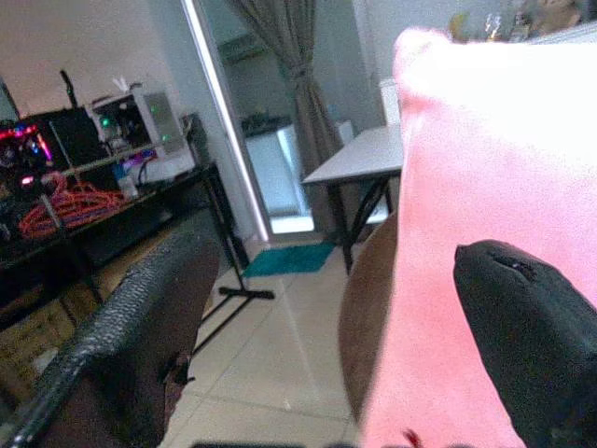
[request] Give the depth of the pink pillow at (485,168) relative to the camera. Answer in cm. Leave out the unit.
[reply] 20.5
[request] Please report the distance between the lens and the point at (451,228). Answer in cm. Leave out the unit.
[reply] 21.3
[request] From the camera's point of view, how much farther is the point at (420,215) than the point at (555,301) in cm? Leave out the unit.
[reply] 16.1
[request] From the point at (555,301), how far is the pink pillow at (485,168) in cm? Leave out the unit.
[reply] 15.4
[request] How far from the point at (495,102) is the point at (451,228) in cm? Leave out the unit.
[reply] 7.7
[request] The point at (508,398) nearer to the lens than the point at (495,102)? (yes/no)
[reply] Yes.
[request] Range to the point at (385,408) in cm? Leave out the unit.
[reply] 22.5
